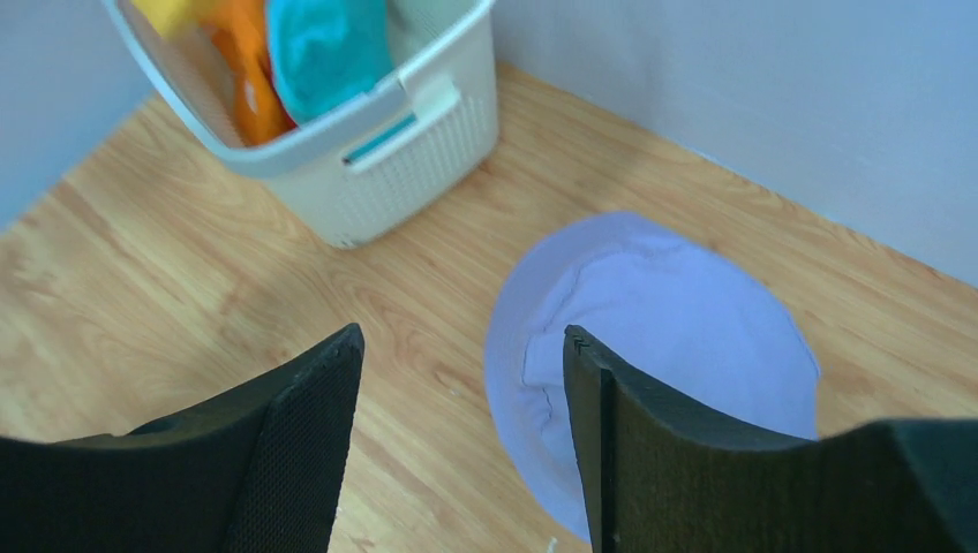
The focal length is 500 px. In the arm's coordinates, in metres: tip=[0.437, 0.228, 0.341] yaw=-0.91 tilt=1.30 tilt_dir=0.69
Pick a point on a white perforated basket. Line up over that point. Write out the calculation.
White perforated basket: pixel (398, 144)
Spot straight below the gripper: (512, 436)
Error right in the image ≈ -0.087 m
Error up in the image ≈ 0.229 m
Image right, in the arm's axes = (cos(yaw), sin(yaw)) = (cos(-0.91), sin(-0.91)) = (0.614, -0.790)
Image up, in the arm's axes = (-sin(yaw), cos(yaw)) = (0.790, 0.614)
Move = error right × image right + error up × image up = -0.087 × (0.614, -0.790) + 0.229 × (0.790, 0.614) = (0.127, 0.209) m
Target = tip + move = (0.437, 0.228) + (0.127, 0.209) = (0.564, 0.437) m
Distance to move = √(0.127² + 0.209²) = 0.245 m
Lined up before moving (within 0.02 m)? 0.245 ≥ 0.02, so no
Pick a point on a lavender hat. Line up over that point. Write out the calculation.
Lavender hat: pixel (670, 333)
Spot straight below the gripper: (512, 436)
Error right in the image ≈ 0.083 m
Error up in the image ≈ 0.028 m
Image right, in the arm's axes = (cos(yaw), sin(yaw)) = (cos(-0.91), sin(-0.91)) = (0.614, -0.790)
Image up, in the arm's axes = (-sin(yaw), cos(yaw)) = (0.790, 0.614)
Move = error right × image right + error up × image up = 0.083 × (0.614, -0.790) + 0.028 × (0.790, 0.614) = (0.073, -0.048) m
Target = tip + move = (0.437, 0.228) + (0.073, -0.048) = (0.510, 0.180) m
Distance to move = √(0.073² + (-0.048)²) = 0.087 m
Lined up before moving (within 0.02 m)? 0.087 ≥ 0.02, so no
